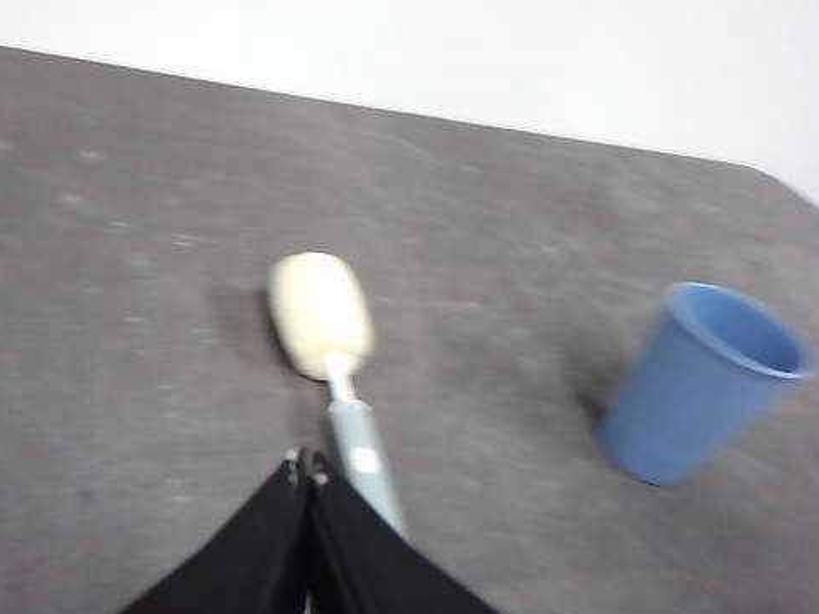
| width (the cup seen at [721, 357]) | 7.3 centimetres. |
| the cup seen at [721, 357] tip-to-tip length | 12.5 centimetres. |
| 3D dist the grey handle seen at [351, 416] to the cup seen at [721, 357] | 20.0 centimetres. |
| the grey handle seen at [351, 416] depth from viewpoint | 41.8 centimetres. |
